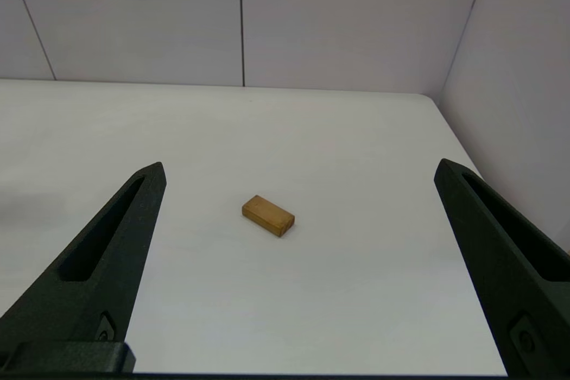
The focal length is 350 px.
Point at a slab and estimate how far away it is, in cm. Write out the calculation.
Pixel: (267, 215)
Edges: (246, 202), (289, 228)
Apparent size = √((289 − 246)² + (228 − 202)²) = 50 px
Real size ≈ 6.4 cm
Depth = focal length × real size ÷ apparent size = 350 × 6.4 ÷ 50 = 44.8 cm
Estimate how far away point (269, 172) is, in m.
0.512
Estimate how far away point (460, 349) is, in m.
0.314
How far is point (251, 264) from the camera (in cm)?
38.5
